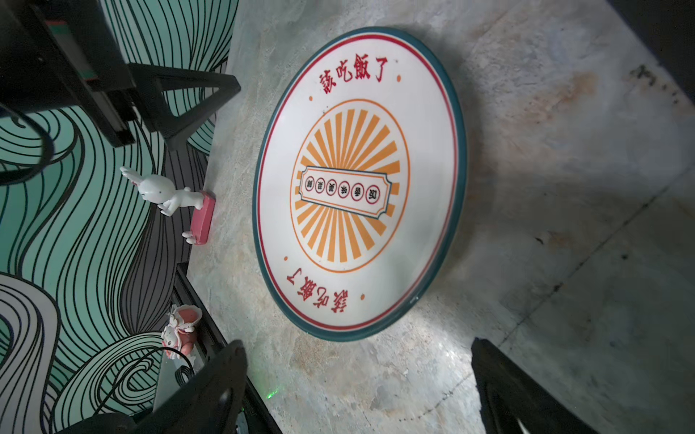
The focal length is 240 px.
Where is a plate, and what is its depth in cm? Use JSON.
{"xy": [360, 184], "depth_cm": 17.9}
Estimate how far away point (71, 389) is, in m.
0.388
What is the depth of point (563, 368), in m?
0.103
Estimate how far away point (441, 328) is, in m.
0.137
